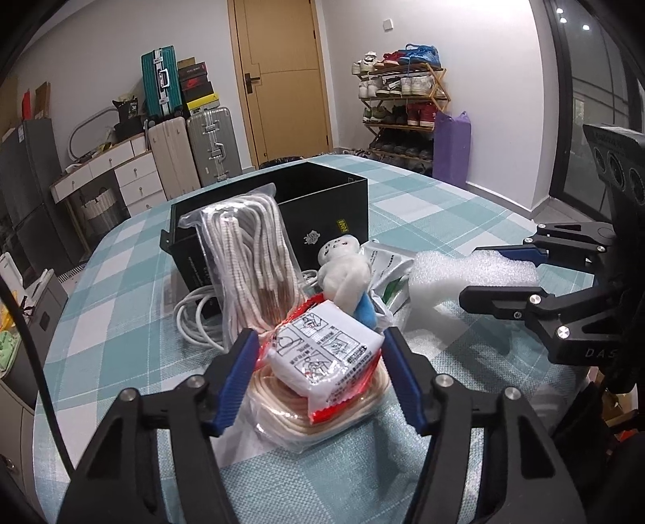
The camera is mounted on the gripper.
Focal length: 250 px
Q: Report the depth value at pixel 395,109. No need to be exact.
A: 129 centimetres
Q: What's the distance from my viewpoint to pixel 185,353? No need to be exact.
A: 15 centimetres
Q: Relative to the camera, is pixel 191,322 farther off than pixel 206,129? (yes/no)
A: no
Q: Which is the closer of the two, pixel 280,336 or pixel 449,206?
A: pixel 280,336
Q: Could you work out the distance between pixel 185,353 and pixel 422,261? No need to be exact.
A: 18 centimetres
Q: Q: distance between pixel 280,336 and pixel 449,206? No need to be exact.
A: 31 centimetres
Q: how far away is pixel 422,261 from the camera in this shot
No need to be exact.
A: 15 centimetres
